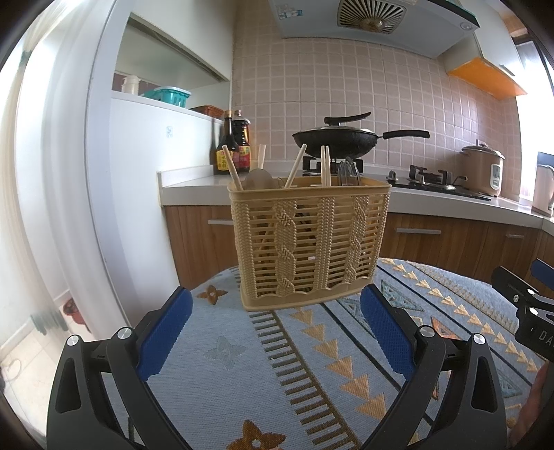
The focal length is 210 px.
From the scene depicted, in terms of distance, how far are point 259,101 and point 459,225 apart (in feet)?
3.272

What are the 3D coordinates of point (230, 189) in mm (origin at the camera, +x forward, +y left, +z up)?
(202, 45, 39)

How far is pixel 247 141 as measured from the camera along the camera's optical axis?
88.6cm

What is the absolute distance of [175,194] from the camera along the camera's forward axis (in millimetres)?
514

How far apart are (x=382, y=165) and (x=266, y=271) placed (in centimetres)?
96.4

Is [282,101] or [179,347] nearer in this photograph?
[179,347]

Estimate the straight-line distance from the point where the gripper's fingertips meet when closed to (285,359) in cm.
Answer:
10.0

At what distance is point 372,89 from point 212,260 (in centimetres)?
105.5

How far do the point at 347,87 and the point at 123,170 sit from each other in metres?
1.005

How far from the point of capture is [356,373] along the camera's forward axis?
5.97 inches

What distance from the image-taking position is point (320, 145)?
63.4cm

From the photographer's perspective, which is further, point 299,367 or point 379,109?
point 379,109

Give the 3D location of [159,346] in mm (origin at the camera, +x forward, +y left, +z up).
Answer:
(70, 49, -49)

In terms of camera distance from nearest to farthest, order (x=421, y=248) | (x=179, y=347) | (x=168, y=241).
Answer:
1. (x=179, y=347)
2. (x=421, y=248)
3. (x=168, y=241)

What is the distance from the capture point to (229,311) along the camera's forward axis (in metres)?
0.242

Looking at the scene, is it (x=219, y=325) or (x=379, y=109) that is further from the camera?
(x=379, y=109)

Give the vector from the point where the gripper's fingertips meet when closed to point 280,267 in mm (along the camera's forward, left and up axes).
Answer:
(96, -4, -5)

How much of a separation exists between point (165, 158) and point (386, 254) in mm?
661

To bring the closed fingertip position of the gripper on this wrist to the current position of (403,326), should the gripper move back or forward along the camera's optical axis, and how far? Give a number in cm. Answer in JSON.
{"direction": "back", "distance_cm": 6.3}

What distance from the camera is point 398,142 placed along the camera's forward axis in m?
0.882

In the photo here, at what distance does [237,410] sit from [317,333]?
116 millimetres

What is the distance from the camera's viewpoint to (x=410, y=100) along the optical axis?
0.791 meters

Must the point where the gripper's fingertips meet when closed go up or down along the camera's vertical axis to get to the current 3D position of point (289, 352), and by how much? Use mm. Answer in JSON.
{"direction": "down", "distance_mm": 85}

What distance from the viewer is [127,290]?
39.5cm

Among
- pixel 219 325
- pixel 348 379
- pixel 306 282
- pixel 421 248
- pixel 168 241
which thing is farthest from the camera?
pixel 168 241

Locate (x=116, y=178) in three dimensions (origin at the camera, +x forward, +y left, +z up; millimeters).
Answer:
(355, 345, 110)

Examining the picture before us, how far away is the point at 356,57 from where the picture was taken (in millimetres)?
762
